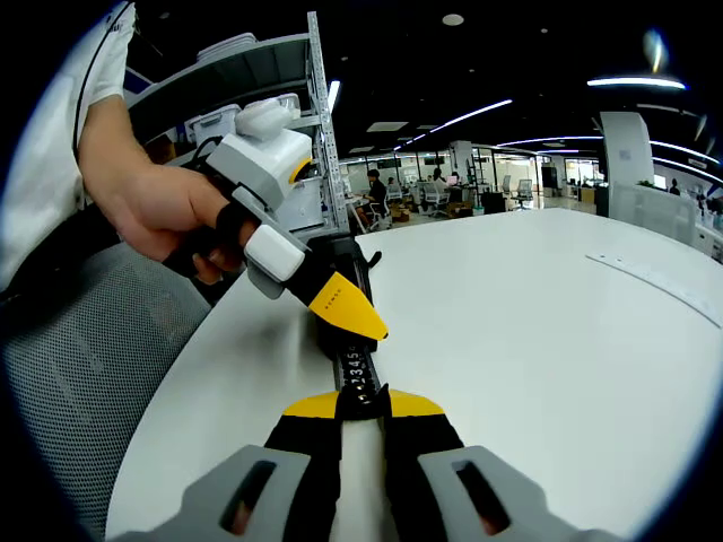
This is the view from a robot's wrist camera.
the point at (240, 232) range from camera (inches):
5.4
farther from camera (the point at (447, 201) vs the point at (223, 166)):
point at (447, 201)
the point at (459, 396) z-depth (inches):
4.7
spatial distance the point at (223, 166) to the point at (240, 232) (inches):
2.3
